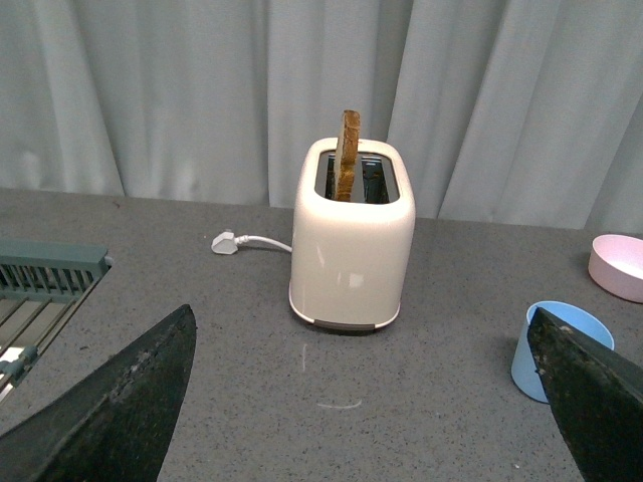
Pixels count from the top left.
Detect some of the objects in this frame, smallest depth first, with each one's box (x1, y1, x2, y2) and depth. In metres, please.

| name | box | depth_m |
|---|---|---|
| bread slice | [334, 110, 361, 202] | 0.387 |
| green dish rack | [0, 239, 110, 401] | 0.597 |
| pink bowl | [589, 235, 643, 303] | 0.621 |

